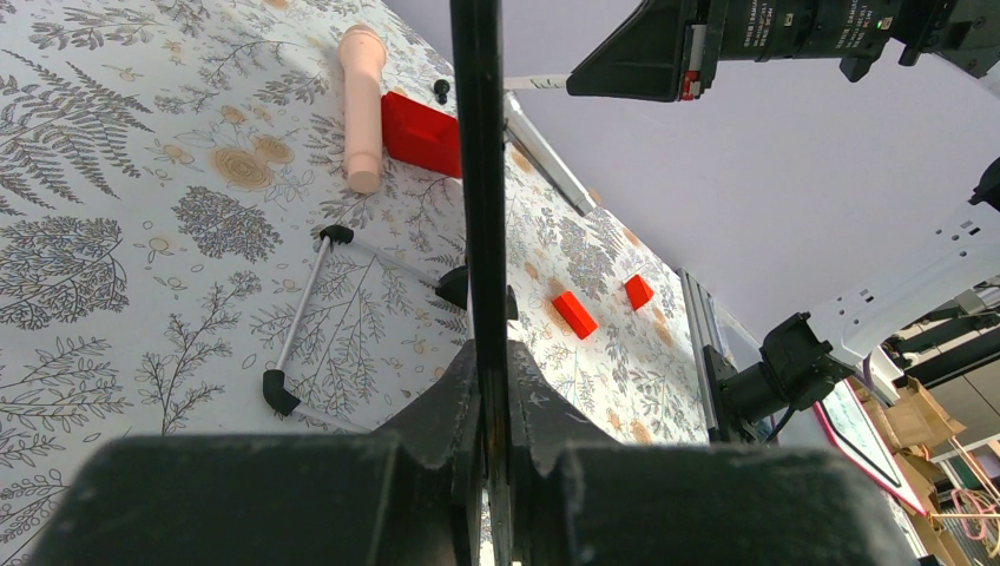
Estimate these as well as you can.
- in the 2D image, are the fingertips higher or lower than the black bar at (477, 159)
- Lower.
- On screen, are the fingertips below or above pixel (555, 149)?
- Below.
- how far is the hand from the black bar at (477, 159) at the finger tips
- About 8.6 centimetres.
